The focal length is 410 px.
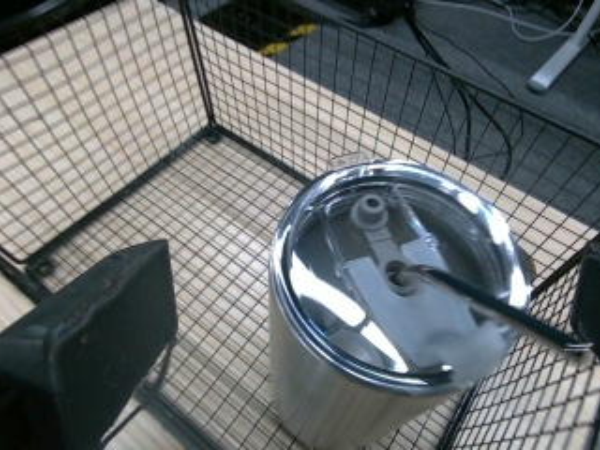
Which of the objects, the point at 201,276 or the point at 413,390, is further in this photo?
the point at 201,276

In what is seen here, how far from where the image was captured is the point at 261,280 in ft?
1.05

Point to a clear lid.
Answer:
(396, 272)

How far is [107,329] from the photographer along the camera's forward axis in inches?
2.42

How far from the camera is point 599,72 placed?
148.0cm

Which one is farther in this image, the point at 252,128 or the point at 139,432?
the point at 252,128

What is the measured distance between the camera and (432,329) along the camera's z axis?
0.398ft

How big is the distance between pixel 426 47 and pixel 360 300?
1.63m

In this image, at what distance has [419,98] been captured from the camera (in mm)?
1277

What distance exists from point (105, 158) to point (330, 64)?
1.04m

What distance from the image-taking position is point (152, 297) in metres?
0.07

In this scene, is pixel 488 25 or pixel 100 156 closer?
pixel 100 156

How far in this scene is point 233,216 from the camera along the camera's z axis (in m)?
0.35

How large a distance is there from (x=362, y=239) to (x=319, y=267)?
19mm

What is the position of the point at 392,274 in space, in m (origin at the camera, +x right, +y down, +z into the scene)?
(0.031, 0.016, 0.133)

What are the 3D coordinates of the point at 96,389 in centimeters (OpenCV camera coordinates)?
(-2.9, 2.3, 6.0)

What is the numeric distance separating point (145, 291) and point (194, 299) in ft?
0.82

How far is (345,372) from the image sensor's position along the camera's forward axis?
11.8cm
